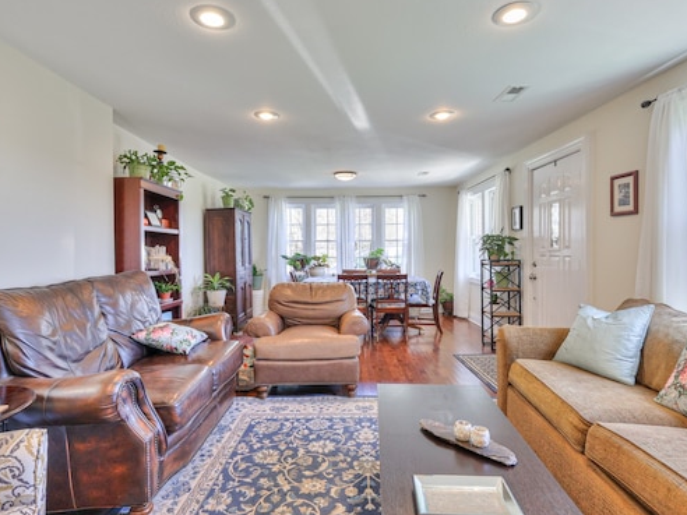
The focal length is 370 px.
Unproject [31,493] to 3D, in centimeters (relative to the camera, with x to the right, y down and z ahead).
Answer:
(-91, 69, 109)

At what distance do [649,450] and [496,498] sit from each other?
0.65 metres

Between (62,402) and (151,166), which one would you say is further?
(151,166)

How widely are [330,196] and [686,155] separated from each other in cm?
554

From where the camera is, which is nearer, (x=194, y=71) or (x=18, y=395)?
(x=18, y=395)

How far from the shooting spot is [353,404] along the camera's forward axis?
2871 mm

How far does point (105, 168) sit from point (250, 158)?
1965mm

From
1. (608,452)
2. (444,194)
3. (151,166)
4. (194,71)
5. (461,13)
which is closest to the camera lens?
(608,452)

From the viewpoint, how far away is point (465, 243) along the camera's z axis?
6.52 m

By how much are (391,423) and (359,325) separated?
5.31 feet

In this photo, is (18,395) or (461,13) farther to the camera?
(461,13)

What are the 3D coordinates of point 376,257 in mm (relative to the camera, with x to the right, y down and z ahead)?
(540, 1, 6052)

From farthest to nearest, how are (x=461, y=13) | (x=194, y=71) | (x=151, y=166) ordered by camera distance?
(x=151, y=166) → (x=194, y=71) → (x=461, y=13)

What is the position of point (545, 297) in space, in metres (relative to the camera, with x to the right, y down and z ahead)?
(2.18, 0.44, 4.00)

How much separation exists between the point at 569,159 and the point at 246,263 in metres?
4.74

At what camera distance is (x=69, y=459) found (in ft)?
5.28

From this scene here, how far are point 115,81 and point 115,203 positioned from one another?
102 cm

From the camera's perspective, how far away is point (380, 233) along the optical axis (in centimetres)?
728

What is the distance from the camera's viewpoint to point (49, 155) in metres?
2.46

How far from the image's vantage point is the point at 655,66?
2.40 metres

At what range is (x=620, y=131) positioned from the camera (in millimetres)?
2896

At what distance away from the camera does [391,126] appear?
11.7ft

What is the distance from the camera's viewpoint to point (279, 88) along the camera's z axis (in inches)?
106
